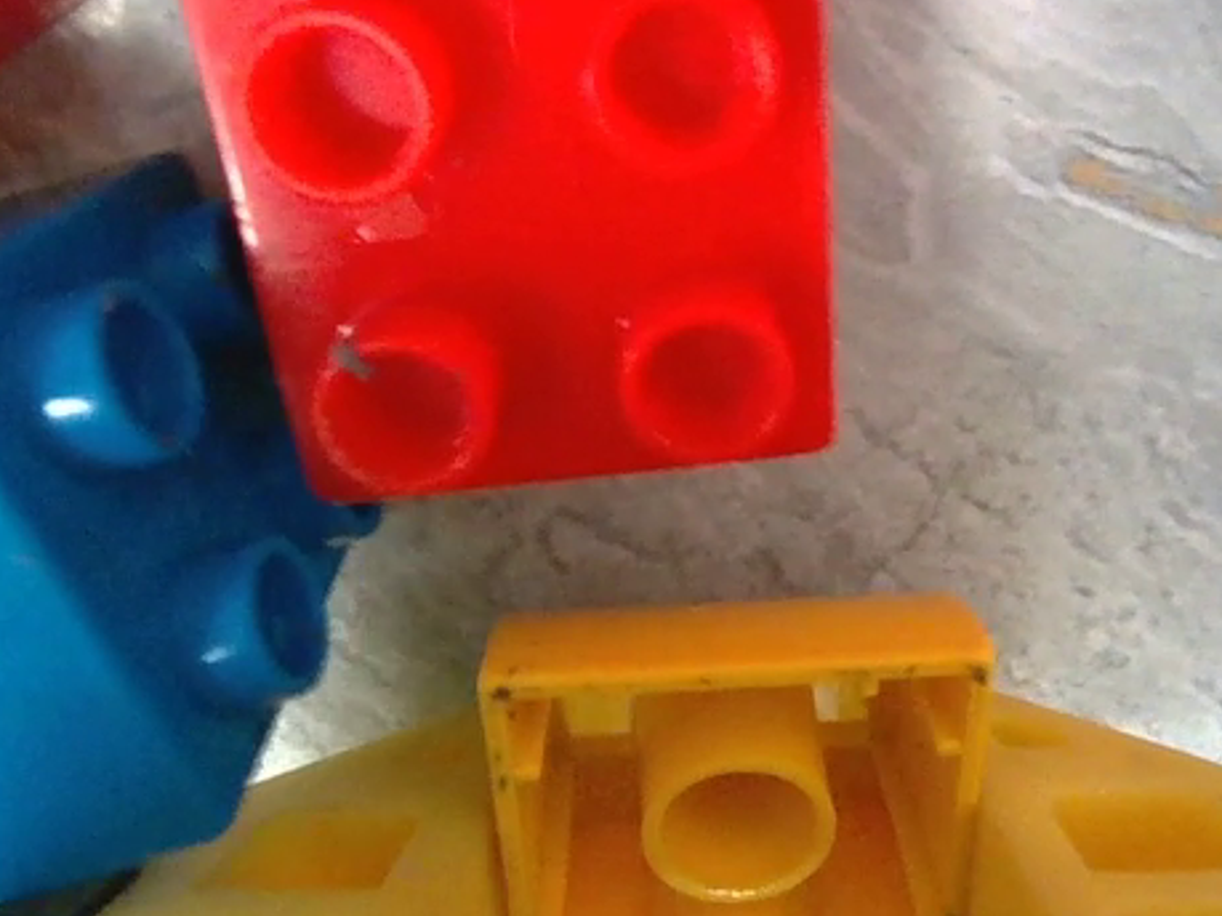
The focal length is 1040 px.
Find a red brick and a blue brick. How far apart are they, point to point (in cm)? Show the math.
Red brick: pixel (536, 81), depth ~ 5.2 cm
Blue brick: pixel (57, 533), depth ~ 4.8 cm
Offset in the image plane ~ 3.1 cm
Depth offset = 5.2 - 4.8 = 0.4 cm
Straight-line distance = sqrt(offset in the image plane**2 + depth offset**2) = sqrt(3.1**2 + 0.4**2) = 3.1 cm
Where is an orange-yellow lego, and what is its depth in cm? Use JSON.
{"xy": [736, 760], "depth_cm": 6.9}
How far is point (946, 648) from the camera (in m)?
0.07
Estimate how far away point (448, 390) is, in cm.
5.7
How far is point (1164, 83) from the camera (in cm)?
7.5
